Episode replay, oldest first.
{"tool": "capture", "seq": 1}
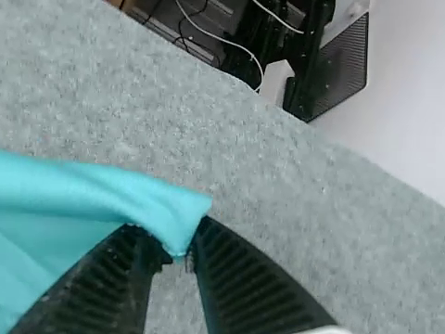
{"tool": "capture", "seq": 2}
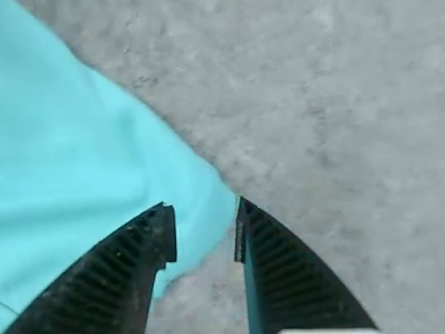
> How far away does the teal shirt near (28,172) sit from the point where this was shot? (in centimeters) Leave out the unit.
20.4
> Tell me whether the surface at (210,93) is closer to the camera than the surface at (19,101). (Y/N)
N
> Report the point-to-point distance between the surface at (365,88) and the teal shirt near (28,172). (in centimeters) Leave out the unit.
20.7
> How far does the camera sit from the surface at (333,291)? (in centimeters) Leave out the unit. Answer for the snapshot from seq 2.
9.4
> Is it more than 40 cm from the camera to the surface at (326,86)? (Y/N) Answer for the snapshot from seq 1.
Y
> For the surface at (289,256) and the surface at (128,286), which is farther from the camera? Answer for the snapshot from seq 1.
surface at (289,256)
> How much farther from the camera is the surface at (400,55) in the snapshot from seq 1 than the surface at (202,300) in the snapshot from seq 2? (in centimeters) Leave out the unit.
55.7
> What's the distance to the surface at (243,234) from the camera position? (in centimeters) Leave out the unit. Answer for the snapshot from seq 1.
31.0
